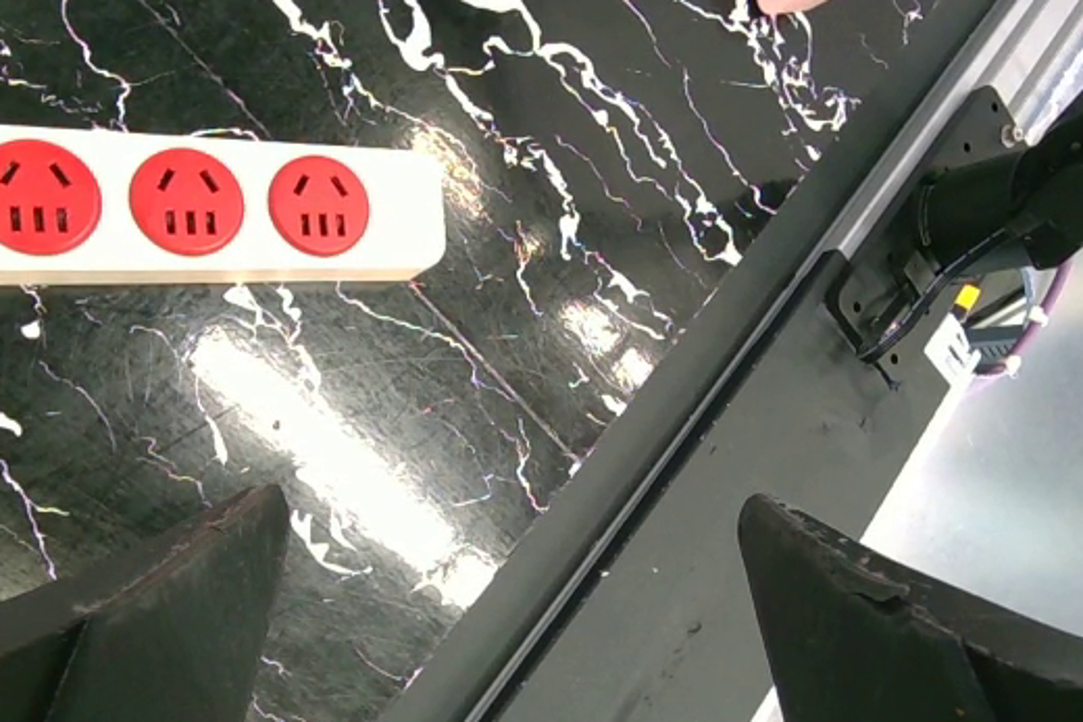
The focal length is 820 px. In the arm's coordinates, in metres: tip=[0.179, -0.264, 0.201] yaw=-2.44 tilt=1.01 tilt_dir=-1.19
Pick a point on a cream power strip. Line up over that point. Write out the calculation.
Cream power strip: at (388, 217)
Spot straight below the gripper: (301, 485)
Offset right in the image ≈ 0.023 m
Offset up in the image ≈ 0.101 m
Image right, in the arm's axes = (cos(yaw), sin(yaw)) = (cos(-2.44), sin(-2.44)) = (-0.764, -0.645)
Image up, in the arm's axes = (-sin(yaw), cos(yaw)) = (0.645, -0.764)
Move = offset right × image right + offset up × image up = 0.023 × (-0.764, -0.645) + 0.101 × (0.645, -0.764) = (0.048, -0.092) m
New position = tip + move = (0.179, -0.264) + (0.048, -0.092) = (0.227, -0.356) m
Length of the move = √(0.048² + (-0.092)²) = 0.104 m
Lined up before moving (within 0.02 m)? 0.104 ≥ 0.02, so no
